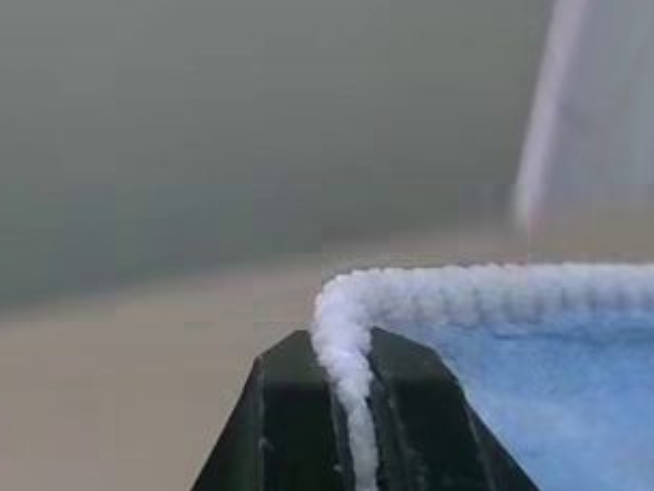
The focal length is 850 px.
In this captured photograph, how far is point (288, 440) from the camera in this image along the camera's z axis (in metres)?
0.070

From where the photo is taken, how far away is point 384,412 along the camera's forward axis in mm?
75

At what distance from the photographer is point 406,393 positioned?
77mm

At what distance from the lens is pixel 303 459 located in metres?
0.068

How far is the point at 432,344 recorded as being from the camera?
102 millimetres

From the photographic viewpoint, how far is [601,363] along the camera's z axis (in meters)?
0.118

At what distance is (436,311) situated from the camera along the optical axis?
0.102 m
